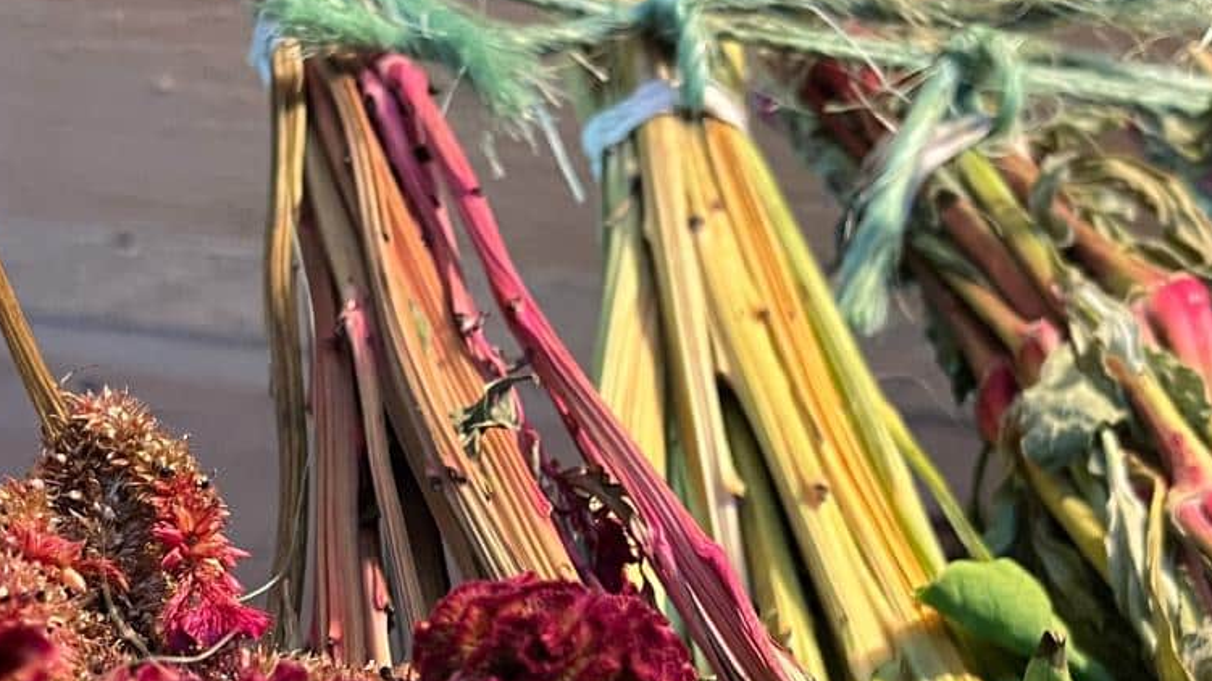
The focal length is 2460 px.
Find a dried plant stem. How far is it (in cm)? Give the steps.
Position in the image: (288, 328)
Edges: (281, 44), (288, 641)
Span in pixels = sqrt((288 - 281)**2 + (641 - 44)**2) = 597 px
Physical span ~ 10.1 cm
Depth = focal length * physical span / span in pixels = 2460 * 10.1 / 597 = 41.6 cm
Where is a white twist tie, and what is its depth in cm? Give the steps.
Position in the image: (649, 108)
Edges: (580, 133), (736, 97)
Span in pixels = sqrt((736 - 580)**2 + (133 - 97)**2) = 160 px
Physical span ~ 3.2 cm
Depth = focal length * physical span / span in pixels = 2460 * 3.2 / 160 = 49.2 cm
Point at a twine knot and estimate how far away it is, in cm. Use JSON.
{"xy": [680, 34], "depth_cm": 48.9}
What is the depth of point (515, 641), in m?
0.325
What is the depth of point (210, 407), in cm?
64.2
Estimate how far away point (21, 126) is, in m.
0.582
